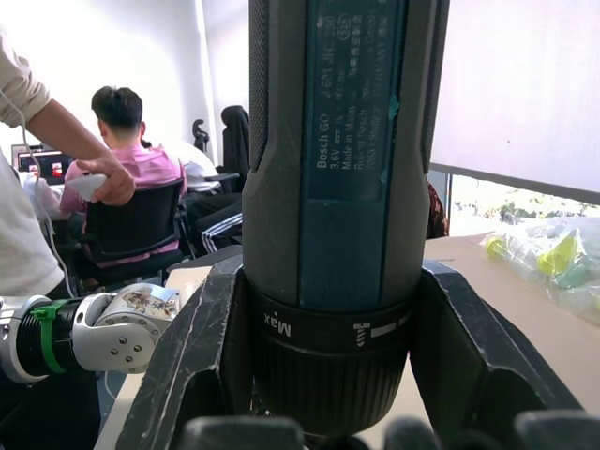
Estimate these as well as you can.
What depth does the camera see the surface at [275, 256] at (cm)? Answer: Its depth is about 6.9 cm.
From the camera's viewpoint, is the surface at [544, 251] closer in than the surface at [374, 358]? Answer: no
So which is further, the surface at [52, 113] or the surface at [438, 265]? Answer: Farther: the surface at [52, 113]
